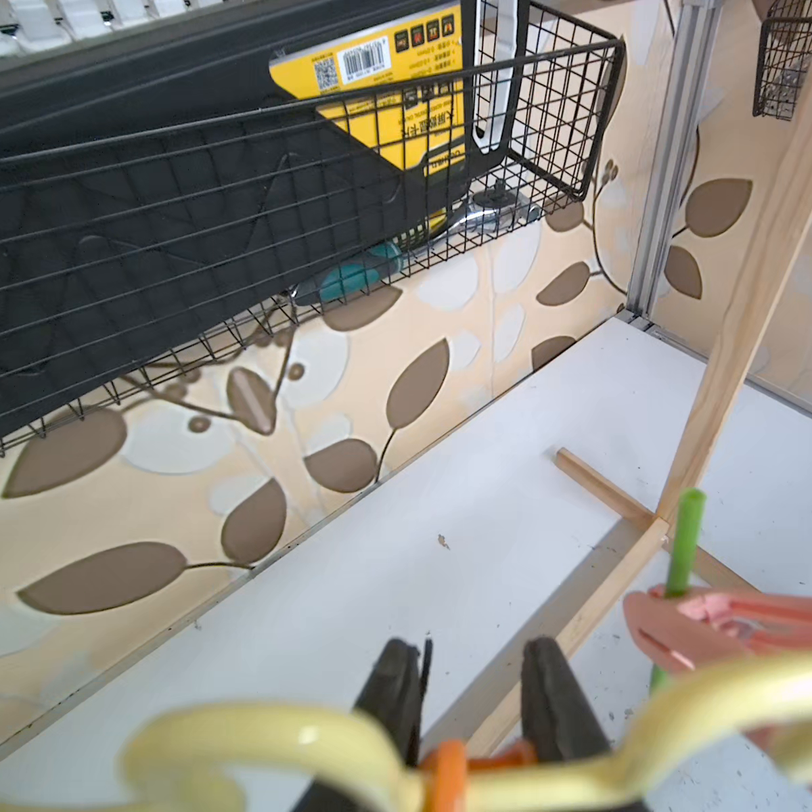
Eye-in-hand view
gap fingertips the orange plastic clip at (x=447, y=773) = 3.1 cm
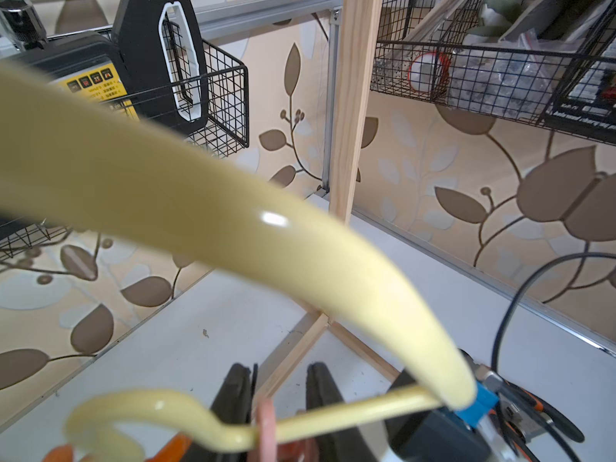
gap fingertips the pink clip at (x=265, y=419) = 3.0 cm
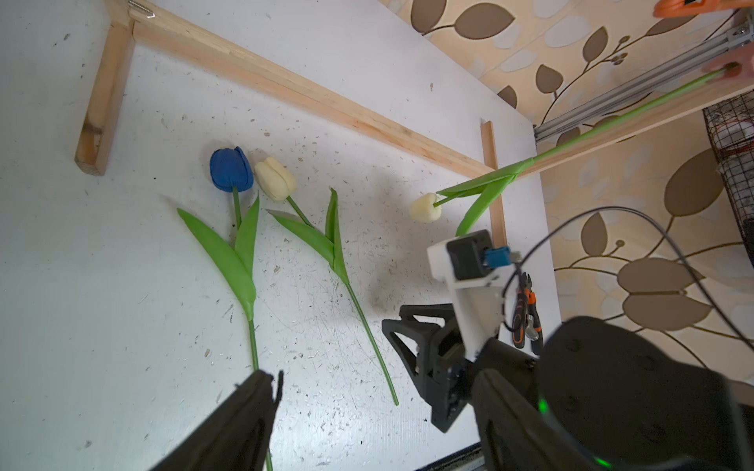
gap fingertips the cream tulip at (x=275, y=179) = 24.9 cm
